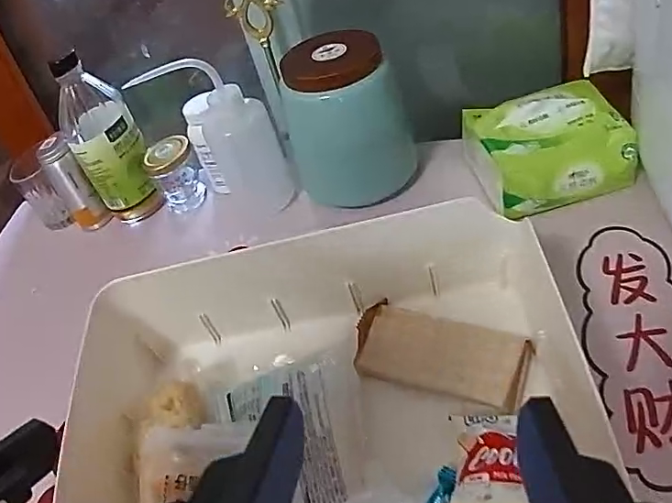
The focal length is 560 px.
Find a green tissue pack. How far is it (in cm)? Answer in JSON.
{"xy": [552, 147], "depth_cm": 42.7}
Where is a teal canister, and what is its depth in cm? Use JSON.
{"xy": [353, 144], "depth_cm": 45.4}
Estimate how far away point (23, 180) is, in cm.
52.1
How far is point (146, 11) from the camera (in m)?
0.477
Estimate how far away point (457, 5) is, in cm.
48.5
